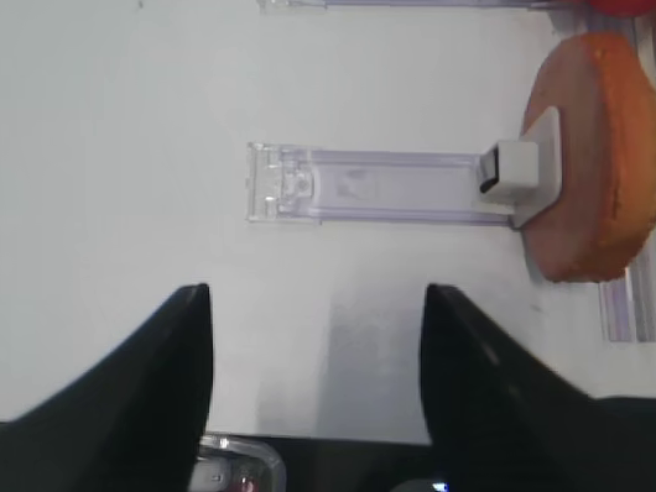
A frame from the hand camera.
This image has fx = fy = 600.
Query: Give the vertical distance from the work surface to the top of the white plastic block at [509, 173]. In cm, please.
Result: 4.4 centimeters
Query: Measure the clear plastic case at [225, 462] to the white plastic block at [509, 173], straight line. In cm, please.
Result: 17.3 centimeters
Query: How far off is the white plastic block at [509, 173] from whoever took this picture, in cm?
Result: 24.7 centimeters
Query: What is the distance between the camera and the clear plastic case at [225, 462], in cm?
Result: 26.4 centimeters
